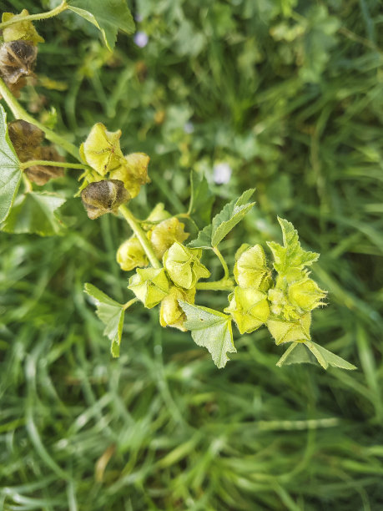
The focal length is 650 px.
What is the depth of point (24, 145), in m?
0.209
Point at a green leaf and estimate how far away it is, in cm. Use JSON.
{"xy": [108, 316], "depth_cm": 22.0}
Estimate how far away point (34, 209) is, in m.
0.234
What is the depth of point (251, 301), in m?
0.185
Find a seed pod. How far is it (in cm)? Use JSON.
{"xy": [103, 197], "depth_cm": 19.4}
